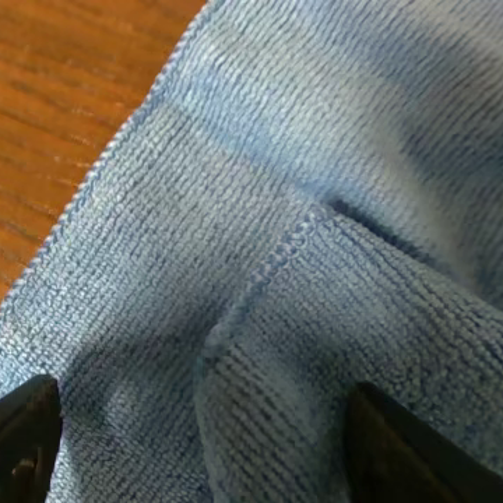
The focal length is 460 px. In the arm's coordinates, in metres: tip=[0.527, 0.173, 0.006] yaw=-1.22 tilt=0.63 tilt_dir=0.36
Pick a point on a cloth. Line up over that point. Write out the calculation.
Cloth: pixel (359, 215)
Where the gripper would land: (200, 416)
Error right in the picture ≈ 0.036 m
Error up in the picture ≈ 0.044 m
Picture right, in the arm's axes = (cos(yaw), sin(yaw)) = (cos(-1.22), sin(-1.22)) = (0.344, -0.939)
Picture up, in the arm's axes = (-sin(yaw), cos(yaw)) = (0.939, 0.344)
Move = error right × picture right + error up × picture up = 0.036 × (0.344, -0.939) + 0.044 × (0.939, 0.344) = (0.054, -0.019) m
Target = tip + move = (0.527, 0.173) + (0.054, -0.019) = (0.581, 0.154) m
Length of the move = √(0.054² + (-0.019)²) = 0.057 m
Lined up before moving (within 0.02 m)? 0.057 ≥ 0.02, so no
